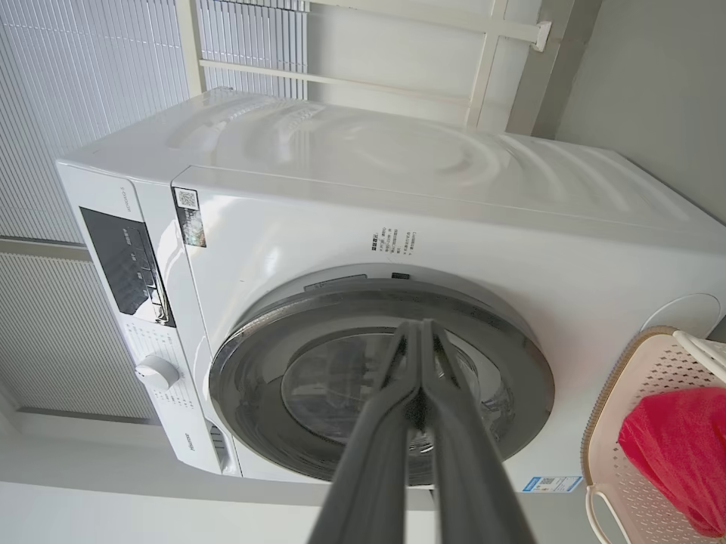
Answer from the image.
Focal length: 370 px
Of pixel (341,153) and pixel (54,205), the one farther from the camera is pixel (54,205).
Of pixel (325,298) and pixel (269,427), the one farther from the camera is pixel (269,427).
Of pixel (567,325) and pixel (212,69), the one farther from the camera is pixel (212,69).
The photo places pixel (559,242) at a depth of 388 millimetres.
The real-world distance between pixel (269,427) and pixel (341,153) is approximately 423 millimetres.
